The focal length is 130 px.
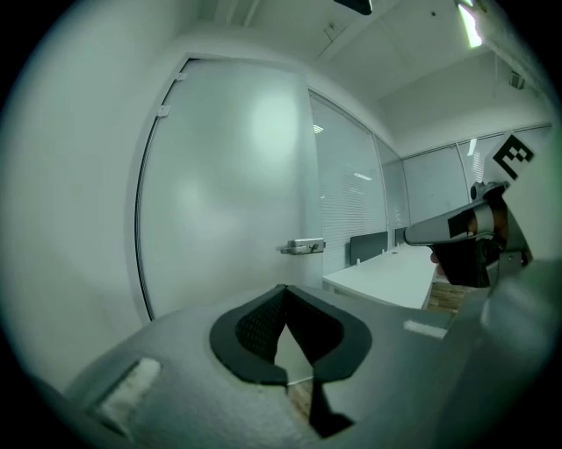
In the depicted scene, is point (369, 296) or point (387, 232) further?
point (387, 232)

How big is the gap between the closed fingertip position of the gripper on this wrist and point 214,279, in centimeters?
59.2

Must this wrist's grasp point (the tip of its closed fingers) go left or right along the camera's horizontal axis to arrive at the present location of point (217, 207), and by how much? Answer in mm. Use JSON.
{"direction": "left", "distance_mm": 310}

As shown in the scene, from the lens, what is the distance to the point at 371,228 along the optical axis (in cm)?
115.3

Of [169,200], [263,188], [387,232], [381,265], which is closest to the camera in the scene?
[169,200]

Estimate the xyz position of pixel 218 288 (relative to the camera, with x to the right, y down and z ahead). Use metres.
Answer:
(-0.307, 0.320, 0.560)

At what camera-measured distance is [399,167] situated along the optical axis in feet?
5.734

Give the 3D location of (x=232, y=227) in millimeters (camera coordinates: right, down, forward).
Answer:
(-238, 24, 607)

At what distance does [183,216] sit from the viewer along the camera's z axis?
1.652 ft

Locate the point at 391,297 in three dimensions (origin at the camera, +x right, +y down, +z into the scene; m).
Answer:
(0.504, 0.350, 0.461)

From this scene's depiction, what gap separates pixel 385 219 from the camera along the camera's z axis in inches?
50.76

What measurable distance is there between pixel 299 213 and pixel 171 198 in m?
0.659

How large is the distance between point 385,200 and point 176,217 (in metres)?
1.892

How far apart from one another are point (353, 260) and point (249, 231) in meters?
0.803

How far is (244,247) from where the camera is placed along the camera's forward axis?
0.630m

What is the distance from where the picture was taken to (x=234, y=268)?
60.1 centimetres

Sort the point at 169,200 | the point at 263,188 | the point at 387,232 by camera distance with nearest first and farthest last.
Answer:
the point at 169,200, the point at 263,188, the point at 387,232

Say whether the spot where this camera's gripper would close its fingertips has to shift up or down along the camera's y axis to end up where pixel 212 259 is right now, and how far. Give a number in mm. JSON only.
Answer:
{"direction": "down", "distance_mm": 116}

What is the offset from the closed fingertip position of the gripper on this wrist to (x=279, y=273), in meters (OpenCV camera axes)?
(-0.023, 0.231, 0.602)

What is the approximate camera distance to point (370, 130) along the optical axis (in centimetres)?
131.7

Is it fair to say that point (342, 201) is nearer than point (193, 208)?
No

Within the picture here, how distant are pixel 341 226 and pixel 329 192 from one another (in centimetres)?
27.2

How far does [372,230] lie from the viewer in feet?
3.801

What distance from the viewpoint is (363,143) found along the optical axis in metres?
1.208

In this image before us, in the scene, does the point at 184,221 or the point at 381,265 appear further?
the point at 381,265

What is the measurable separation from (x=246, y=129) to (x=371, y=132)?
5.464ft

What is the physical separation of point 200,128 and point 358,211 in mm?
1270
